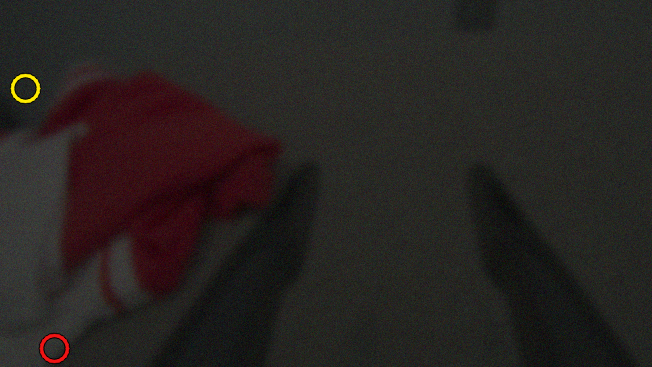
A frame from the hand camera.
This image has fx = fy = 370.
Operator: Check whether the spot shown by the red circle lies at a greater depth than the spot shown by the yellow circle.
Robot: No
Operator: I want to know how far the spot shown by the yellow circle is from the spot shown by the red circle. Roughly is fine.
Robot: 894 mm
